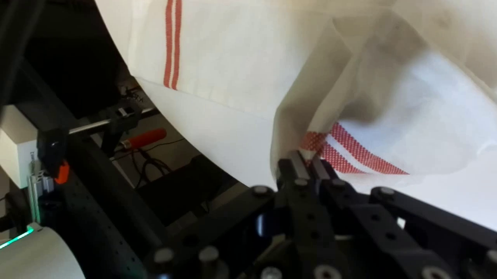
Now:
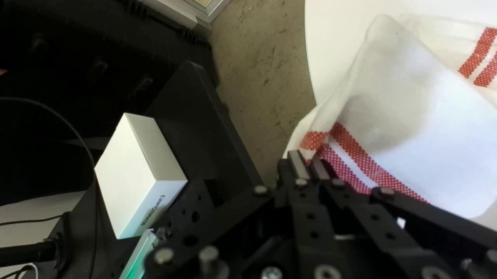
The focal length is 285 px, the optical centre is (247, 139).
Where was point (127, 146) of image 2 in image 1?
out of view
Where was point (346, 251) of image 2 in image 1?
on the gripper
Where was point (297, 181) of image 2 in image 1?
on the gripper
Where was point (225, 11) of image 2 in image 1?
out of view
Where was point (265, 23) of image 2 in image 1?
out of view
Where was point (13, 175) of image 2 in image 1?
out of view
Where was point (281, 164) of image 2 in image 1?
on the gripper
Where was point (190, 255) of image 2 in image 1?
on the gripper
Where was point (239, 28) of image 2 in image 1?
out of view
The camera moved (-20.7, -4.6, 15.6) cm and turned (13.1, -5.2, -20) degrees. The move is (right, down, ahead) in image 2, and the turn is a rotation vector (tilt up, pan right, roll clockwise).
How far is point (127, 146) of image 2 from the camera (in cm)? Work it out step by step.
Same point in image 1: out of view, so can't triangulate
Estimated depth ~ 33.8 cm
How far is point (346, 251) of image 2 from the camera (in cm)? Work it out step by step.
Same point in image 1: it moves with the camera, so can't triangulate
Estimated depth ~ 9.1 cm
